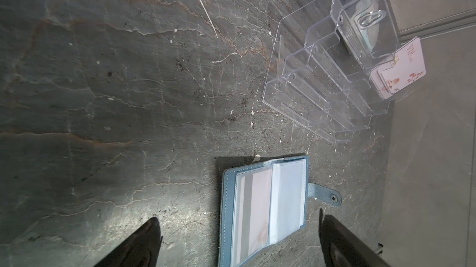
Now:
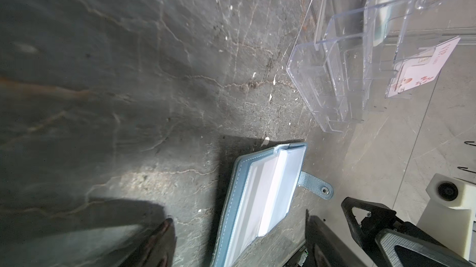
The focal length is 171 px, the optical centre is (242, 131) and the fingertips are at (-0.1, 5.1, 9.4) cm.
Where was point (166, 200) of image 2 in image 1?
[177, 203]
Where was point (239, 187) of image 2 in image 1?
[230, 193]
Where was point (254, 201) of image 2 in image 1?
[252, 206]
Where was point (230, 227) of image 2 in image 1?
[230, 226]
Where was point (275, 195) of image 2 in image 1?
[277, 203]
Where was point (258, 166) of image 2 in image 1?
[245, 176]
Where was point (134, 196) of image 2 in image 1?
[157, 198]
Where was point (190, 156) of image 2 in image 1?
[191, 172]
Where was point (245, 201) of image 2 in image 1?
[239, 204]
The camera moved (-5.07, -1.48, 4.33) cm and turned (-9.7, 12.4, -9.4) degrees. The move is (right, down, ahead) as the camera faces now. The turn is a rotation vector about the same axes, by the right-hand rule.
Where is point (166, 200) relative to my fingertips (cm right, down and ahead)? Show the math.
In image 1: (177, 203)
Lens distortion: small
With the camera's turn undone = (177, 203) rotated by (9.7, -12.4, 9.4) degrees = (125, 162)
Parallax in x = 125 - 166 = -41 px
Pixels from centre = 125 - 242 = -117 px
Depth = (focal length · move right - pixels from centre · move ahead) / parallax = (171 · (-5.07) - (-117) · 4.33) / (-41) = (-866.97 - (-506.61)) / (-41) = -360.36 / (-41) = 8.8 cm
Right of the camera ≈ -3.9 cm
Down from the camera ≈ 3.3 cm
Offset = (right, down, depth) - fingertips = (-3.9, 3.3, 8.8) - (-0.1, 5.1, 9.4) = (-3.8, -1.8, -0.6) cm
Between the fingers? no
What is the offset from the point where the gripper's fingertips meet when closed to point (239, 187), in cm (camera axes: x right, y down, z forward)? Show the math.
In image 1: (230, 193)
Lens distortion: small
With the camera's turn undone = (230, 193) rotated by (9.7, -12.4, 9.4) degrees = (185, 158)
Parallax in x = 185 - 239 = -54 px
Pixels from centre = 185 - 242 = -57 px
Depth = (focal length · move right - pixels from centre · move ahead) / parallax = (171 · (-5.07) - (-57) · 4.33) / (-54) = (-866.97 - (-246.81)) / (-54) = -620.16 / (-54) = 11.5 cm
Right of the camera ≈ -0.2 cm
Down from the camera ≈ 3.5 cm
Offset = (right, down, depth) - fingertips = (-0.2, 3.5, 11.5) - (-0.1, 5.1, 9.4) = (-0.1, -1.6, 2.1) cm
Between the fingers? no
